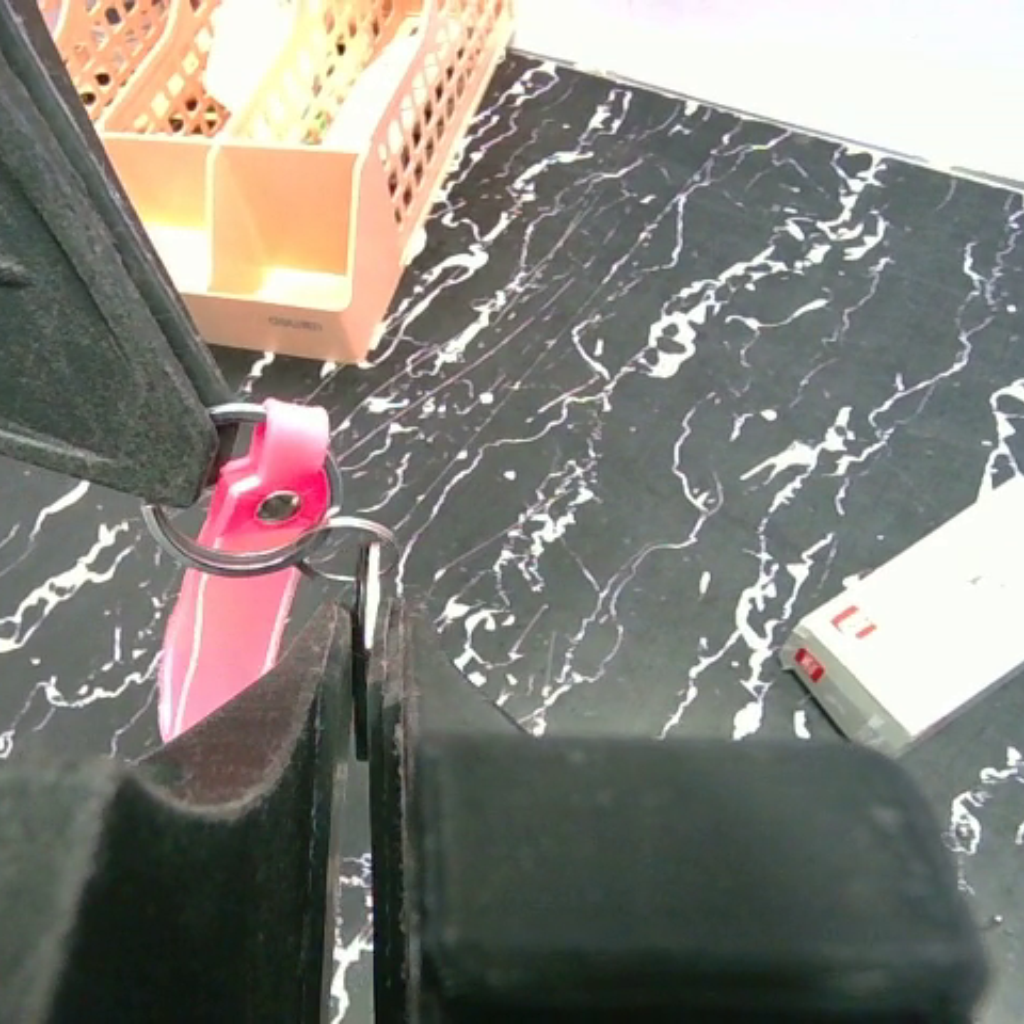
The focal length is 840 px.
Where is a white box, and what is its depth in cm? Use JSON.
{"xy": [931, 630], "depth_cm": 29.9}
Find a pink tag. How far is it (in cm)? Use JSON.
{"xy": [225, 630], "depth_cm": 14.3}
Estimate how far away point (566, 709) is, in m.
0.343
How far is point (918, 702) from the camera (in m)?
0.289
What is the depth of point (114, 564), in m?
0.417
